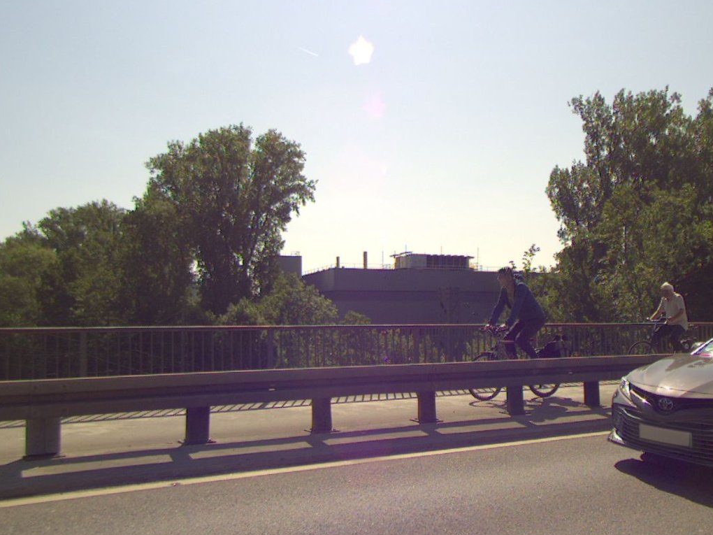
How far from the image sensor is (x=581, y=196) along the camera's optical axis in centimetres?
7606

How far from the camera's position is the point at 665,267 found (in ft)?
165

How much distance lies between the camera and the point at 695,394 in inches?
241

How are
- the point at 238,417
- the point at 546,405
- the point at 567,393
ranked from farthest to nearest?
the point at 567,393, the point at 546,405, the point at 238,417

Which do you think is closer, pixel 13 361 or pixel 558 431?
pixel 558 431

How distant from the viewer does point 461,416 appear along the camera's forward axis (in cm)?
820

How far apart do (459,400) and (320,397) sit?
3385 millimetres

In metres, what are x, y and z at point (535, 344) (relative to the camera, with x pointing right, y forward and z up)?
(2.62, 9.91, -1.08)

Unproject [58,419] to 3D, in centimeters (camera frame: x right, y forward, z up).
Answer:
(-248, 582, -123)

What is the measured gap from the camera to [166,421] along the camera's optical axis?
26.1ft

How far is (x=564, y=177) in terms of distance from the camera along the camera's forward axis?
76646 mm

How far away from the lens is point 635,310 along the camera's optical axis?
157ft

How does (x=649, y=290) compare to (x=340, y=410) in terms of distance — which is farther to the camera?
(x=649, y=290)

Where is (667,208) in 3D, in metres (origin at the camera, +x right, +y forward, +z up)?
(22.77, 49.53, 4.15)

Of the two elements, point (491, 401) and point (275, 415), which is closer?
point (275, 415)

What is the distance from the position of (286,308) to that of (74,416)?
53.1 m

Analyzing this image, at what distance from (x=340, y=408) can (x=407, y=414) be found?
42.2 inches

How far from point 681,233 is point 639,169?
24.0 m

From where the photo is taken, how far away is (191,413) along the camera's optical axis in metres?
6.62

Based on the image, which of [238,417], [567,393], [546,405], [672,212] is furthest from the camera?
[672,212]

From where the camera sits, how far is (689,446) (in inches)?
269

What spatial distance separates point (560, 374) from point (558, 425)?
801mm

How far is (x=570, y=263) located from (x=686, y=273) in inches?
692
